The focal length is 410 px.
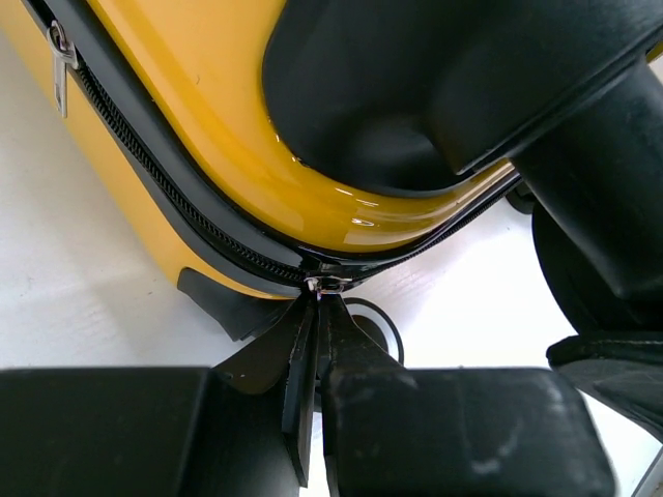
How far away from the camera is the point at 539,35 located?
74 millimetres

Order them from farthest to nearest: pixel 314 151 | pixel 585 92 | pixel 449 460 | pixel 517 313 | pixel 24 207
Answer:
pixel 517 313 → pixel 24 207 → pixel 314 151 → pixel 585 92 → pixel 449 460

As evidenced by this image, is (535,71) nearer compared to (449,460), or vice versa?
(449,460)

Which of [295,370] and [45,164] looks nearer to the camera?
[295,370]

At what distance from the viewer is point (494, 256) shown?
304mm

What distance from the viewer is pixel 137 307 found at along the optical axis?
8.27 inches

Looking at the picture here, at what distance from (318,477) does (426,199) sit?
0.519 feet

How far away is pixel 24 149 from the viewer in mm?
216

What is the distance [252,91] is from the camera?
10.8 cm

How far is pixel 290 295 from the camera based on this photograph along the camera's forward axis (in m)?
0.154

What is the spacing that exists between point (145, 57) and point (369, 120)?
0.205ft

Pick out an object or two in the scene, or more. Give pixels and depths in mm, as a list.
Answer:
- zipper slider (318,282): 147 mm

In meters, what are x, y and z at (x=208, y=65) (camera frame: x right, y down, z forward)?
(-0.029, -0.049, 0.105)

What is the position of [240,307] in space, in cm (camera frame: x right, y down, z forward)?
(-3.7, 2.4, 18.4)

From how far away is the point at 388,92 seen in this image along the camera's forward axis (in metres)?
0.099

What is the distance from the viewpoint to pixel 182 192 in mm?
131

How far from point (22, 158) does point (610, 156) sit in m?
0.258
